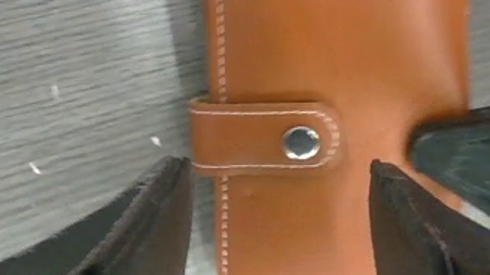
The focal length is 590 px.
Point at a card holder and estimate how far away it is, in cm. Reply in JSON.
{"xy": [340, 49], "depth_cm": 16.2}
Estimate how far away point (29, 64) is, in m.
0.159
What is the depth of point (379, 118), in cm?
16.7
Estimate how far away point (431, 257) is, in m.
0.089
